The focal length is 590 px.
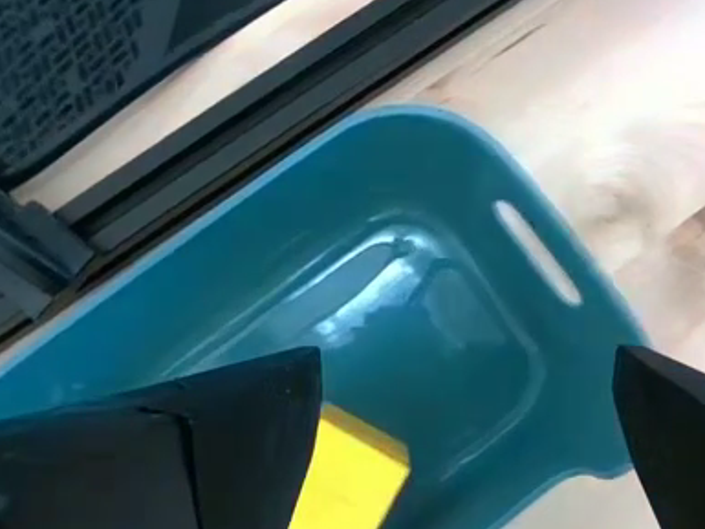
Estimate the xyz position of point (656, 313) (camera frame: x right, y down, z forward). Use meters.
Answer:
(0.101, 0.016, 0.187)

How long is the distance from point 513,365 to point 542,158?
0.070m

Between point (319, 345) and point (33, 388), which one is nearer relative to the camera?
point (33, 388)

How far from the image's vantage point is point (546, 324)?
17.3 centimetres

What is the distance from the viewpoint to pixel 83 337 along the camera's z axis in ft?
0.482

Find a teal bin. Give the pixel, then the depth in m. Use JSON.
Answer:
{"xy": [427, 194], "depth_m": 0.176}

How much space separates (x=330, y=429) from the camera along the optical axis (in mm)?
157

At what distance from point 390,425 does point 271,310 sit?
53mm

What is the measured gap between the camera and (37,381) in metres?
0.150

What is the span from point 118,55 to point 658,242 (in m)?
0.446

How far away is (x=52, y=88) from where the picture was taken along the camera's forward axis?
492 mm

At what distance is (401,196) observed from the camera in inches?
7.15

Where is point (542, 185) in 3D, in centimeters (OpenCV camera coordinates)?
(6.4, -2.6, 19.4)

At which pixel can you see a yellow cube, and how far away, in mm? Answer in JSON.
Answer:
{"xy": [348, 484], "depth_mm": 155}

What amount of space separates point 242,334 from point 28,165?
0.087 m

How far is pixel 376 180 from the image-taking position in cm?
17.1

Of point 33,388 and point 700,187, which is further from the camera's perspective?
point 700,187

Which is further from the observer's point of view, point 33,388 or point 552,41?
point 552,41

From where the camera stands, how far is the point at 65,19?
49.7 centimetres
